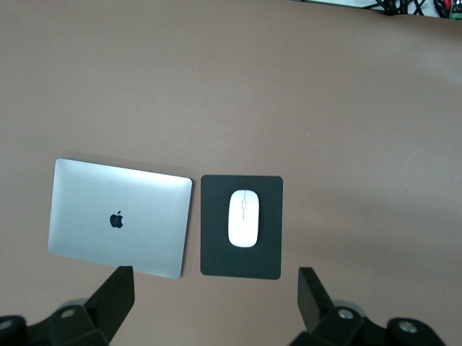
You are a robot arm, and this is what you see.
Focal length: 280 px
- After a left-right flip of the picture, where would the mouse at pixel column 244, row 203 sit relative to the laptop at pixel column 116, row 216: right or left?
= left
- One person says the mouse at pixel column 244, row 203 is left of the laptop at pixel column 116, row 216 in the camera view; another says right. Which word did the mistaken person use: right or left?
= left
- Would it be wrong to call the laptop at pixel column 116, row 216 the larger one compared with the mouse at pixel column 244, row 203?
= no
